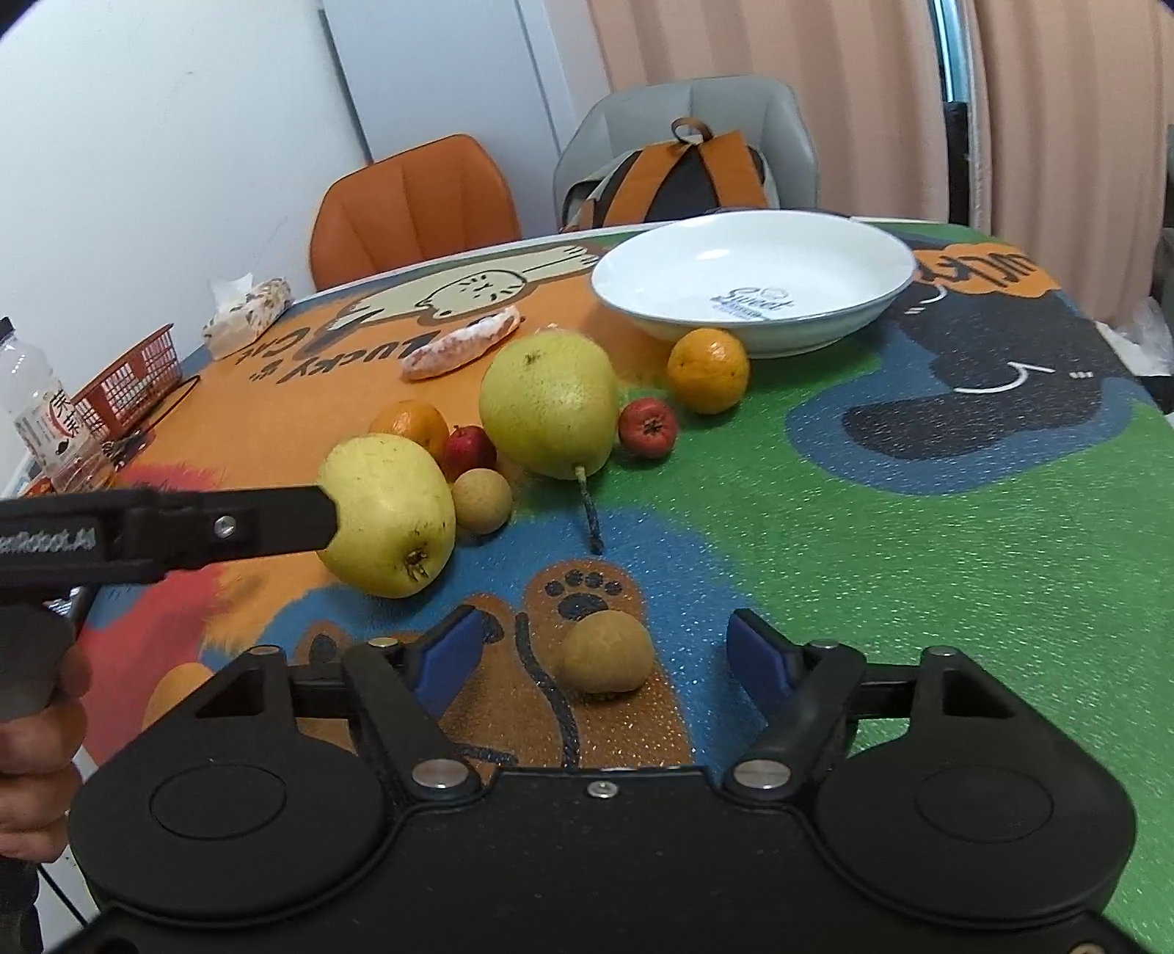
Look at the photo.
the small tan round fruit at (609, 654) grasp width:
1.1 inches
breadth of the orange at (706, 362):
1.5 inches
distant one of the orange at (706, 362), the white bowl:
the white bowl
